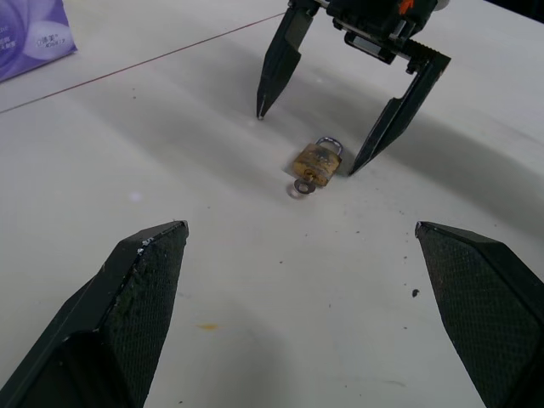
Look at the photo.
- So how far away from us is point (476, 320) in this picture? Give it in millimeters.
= 74
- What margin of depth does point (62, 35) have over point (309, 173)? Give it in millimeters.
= 37
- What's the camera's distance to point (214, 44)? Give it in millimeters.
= 278
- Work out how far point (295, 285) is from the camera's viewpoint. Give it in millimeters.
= 151
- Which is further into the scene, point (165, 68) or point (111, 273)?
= point (165, 68)
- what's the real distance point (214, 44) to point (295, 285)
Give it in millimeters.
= 221
